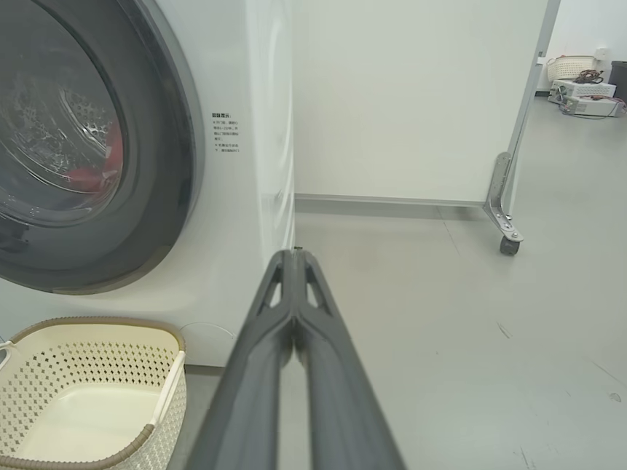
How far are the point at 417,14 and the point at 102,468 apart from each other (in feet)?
3.10

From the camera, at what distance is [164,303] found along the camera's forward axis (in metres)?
0.51

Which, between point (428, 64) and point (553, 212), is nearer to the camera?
point (428, 64)

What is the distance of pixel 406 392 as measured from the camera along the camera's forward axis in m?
0.60

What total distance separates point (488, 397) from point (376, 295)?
0.28 meters

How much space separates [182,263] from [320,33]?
0.63m

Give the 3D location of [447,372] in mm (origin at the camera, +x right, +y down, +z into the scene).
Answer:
(226, 234, 640)

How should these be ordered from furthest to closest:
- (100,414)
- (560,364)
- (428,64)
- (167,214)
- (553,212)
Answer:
(553,212) > (428,64) > (560,364) > (100,414) > (167,214)

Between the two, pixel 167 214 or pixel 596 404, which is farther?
pixel 596 404

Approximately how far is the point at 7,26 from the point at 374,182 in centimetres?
84.6

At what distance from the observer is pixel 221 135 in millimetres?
376

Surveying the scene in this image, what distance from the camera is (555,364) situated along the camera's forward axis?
66.3 centimetres

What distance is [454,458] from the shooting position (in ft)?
1.68

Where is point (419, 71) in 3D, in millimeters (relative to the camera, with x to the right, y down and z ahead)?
(243, -379, 849)

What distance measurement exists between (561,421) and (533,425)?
1.87 inches

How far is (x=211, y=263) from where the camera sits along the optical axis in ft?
1.54

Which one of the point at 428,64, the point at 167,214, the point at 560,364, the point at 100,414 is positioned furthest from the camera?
the point at 428,64

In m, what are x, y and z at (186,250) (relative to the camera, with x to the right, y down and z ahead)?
(-0.166, 0.020, 0.458)

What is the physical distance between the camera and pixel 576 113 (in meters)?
2.19

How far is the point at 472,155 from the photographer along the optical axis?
37.76 inches

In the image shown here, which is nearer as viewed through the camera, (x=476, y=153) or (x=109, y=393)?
(x=109, y=393)

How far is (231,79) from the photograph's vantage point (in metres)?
0.34

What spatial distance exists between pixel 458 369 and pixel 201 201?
0.52 metres
